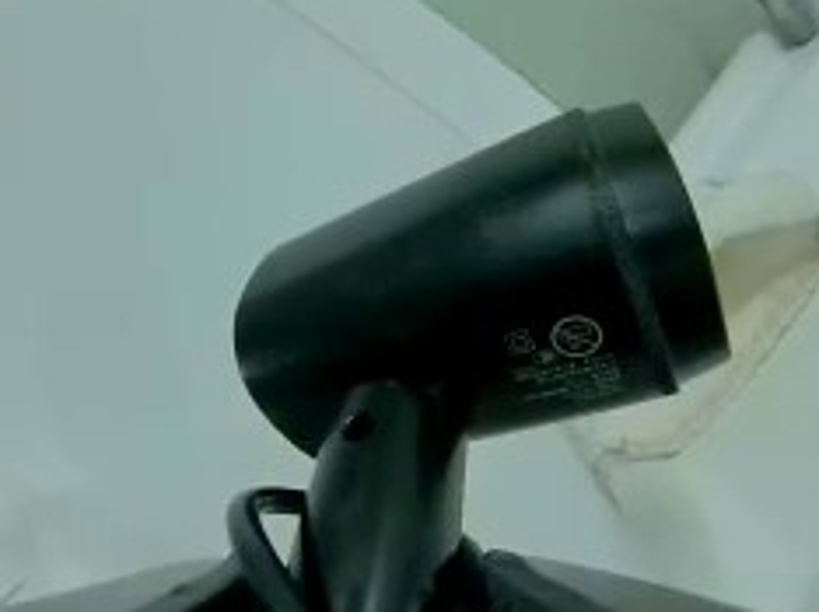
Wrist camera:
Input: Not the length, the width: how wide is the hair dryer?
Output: 6.1 cm or so.
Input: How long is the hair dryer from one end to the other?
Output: I'd guess 10.8 cm.
